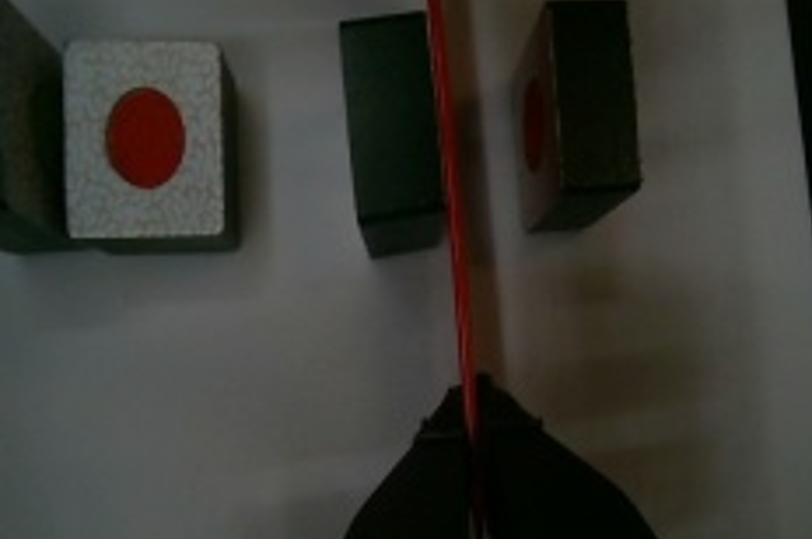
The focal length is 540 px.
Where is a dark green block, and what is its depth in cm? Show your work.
Position in the image: (386, 64)
Edge pixels: (352, 139), (436, 131)
Span in pixels = √((436 - 352)² + (139 - 131)²) = 84 px
Real span ≈ 1.6 cm
Depth = focal length · real span / span in pixels = 540 · 1.6 / 84 = 10.3 cm
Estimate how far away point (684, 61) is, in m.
0.147
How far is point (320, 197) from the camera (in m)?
0.136
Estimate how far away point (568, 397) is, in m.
0.146
